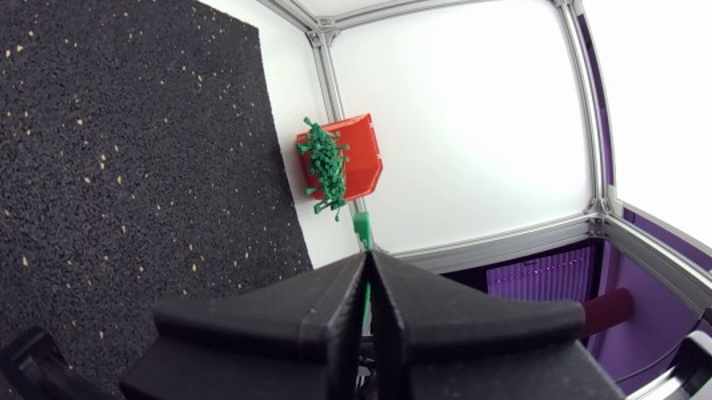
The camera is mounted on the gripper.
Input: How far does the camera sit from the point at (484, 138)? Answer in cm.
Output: Roughly 76.8 cm.
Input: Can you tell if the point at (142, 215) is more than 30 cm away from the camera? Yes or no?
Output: No.
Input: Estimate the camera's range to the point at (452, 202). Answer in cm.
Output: Roughly 83.2 cm.
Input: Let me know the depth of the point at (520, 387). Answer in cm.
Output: Roughly 3.1 cm.
